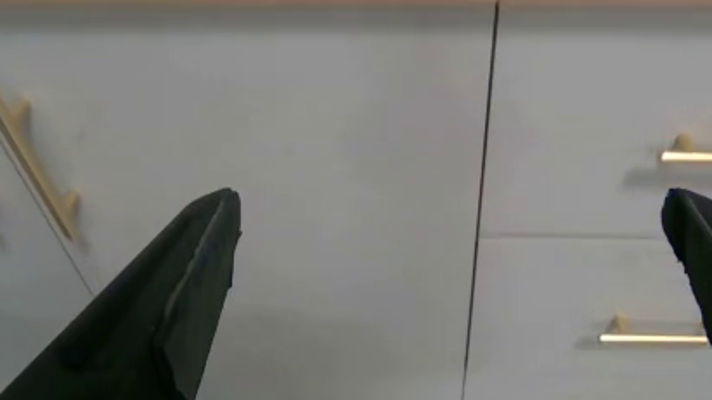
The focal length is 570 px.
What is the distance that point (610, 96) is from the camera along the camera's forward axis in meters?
0.37

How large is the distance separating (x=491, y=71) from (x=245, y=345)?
0.40 metres

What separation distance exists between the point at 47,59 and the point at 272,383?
0.42 m

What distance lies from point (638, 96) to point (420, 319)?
0.29 m

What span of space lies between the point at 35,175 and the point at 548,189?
0.39 m

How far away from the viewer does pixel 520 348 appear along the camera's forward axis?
22.17 inches

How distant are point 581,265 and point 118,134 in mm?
384

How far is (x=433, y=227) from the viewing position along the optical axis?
462 millimetres

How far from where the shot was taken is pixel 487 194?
433 millimetres

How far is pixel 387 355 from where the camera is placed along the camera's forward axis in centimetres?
59.4

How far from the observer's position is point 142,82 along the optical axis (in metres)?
0.40

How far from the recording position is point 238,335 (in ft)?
1.97

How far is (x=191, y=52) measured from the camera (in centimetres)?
38.0

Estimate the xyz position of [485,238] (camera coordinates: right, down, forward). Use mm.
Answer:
(109, 32, 463)

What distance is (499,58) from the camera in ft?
1.17

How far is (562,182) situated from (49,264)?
46.0cm

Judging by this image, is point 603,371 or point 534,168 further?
point 603,371

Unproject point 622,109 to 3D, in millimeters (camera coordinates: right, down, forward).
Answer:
(182, -61, 372)

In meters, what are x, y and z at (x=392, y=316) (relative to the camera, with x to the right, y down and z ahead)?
(0.037, 0.113, 0.547)

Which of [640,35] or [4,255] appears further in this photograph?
[4,255]

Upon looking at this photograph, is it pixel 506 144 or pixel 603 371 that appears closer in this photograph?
pixel 506 144
